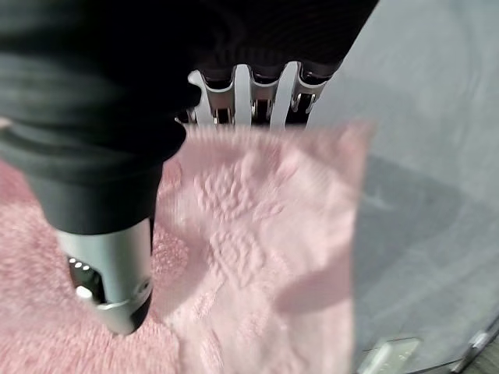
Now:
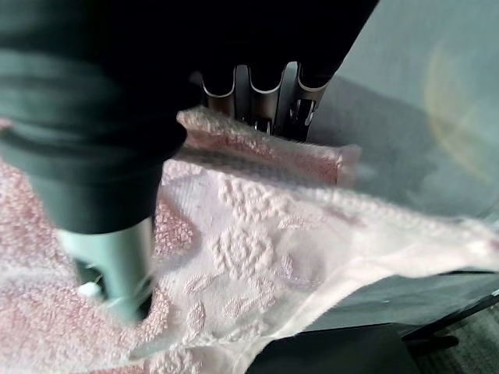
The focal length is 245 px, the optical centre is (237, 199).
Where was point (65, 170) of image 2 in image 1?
on the gripper
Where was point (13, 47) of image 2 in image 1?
on the gripper
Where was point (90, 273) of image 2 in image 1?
on the gripper
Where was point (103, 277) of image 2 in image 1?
on the gripper
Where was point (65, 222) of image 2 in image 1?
on the gripper
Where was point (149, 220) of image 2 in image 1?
on the gripper
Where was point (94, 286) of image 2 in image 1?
on the gripper
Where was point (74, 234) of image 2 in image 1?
on the gripper
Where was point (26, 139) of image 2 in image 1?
on the gripper
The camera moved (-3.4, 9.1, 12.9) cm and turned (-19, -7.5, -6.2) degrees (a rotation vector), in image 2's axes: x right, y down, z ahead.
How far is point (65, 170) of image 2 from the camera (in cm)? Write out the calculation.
Same point in image 1: it moves with the camera, so can't triangulate
Estimated depth ~ 5.4 cm
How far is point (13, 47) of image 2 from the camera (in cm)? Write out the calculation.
Same point in image 1: it moves with the camera, so can't triangulate
Estimated depth ~ 3.9 cm
